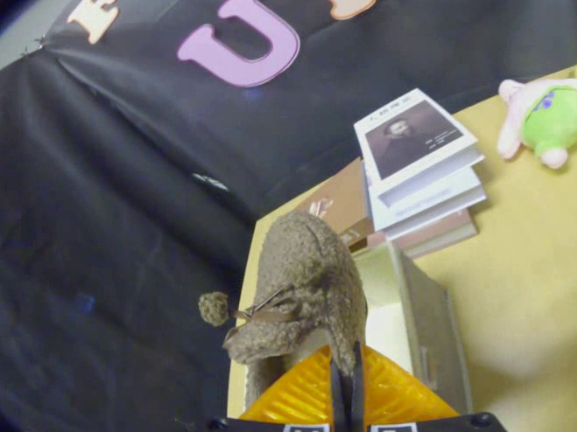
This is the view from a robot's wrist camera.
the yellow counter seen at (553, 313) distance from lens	20.6 centimetres
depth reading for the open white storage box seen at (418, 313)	20.3 centimetres
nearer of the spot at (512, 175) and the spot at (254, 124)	the spot at (512, 175)
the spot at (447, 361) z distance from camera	21.6 centimetres
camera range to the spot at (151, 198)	81.6 centimetres
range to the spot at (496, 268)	30.1 centimetres
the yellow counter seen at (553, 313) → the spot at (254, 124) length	86.3 centimetres
